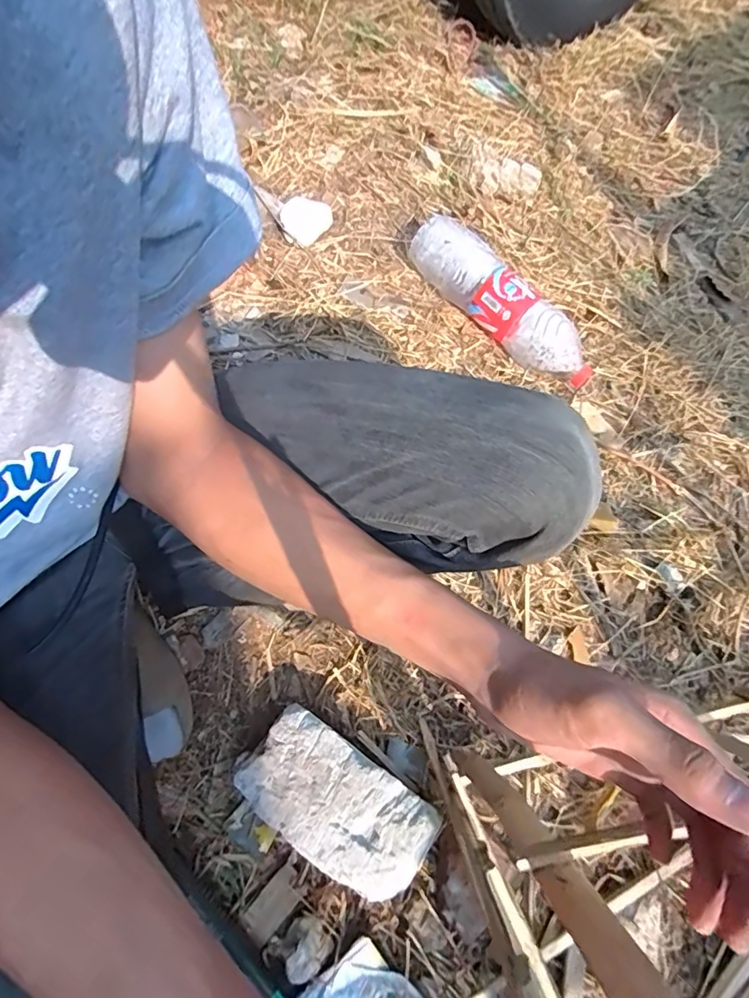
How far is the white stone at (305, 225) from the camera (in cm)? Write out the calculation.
Endpoints: (278, 221), (333, 221)
Real size ≈ 8.7 cm
Size in pixels = 333 − 278 = 55 px
Focal length ≈ 500 px
Depth = focal length × real size ÷ size in pixels = 500 × 8.7 ÷ 55 = 79.1 cm
